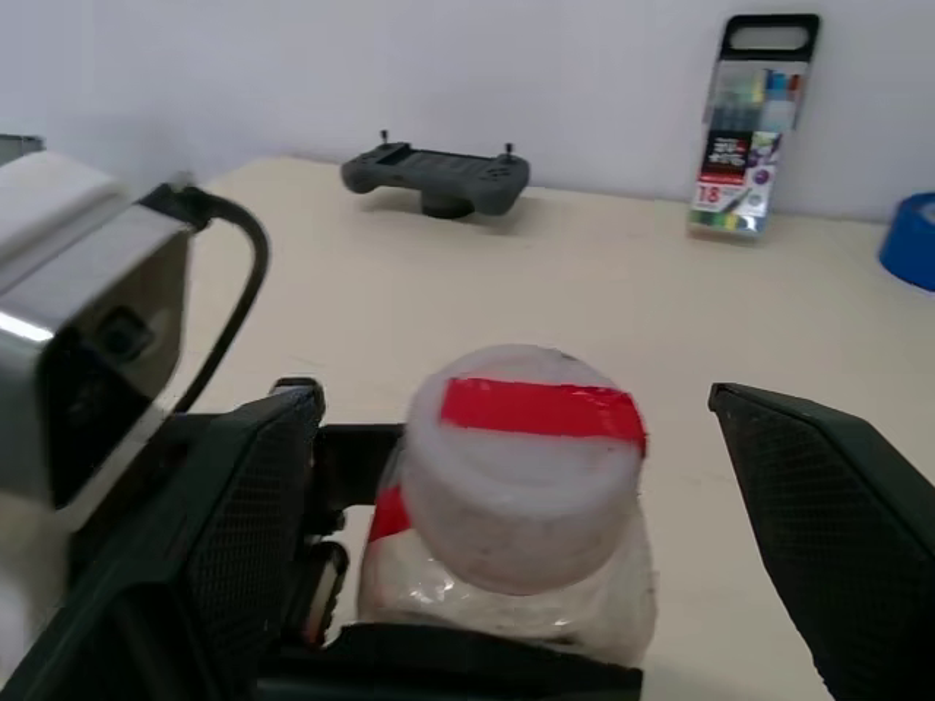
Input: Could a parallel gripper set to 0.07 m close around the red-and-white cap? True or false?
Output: true
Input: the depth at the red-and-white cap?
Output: 0.088 m
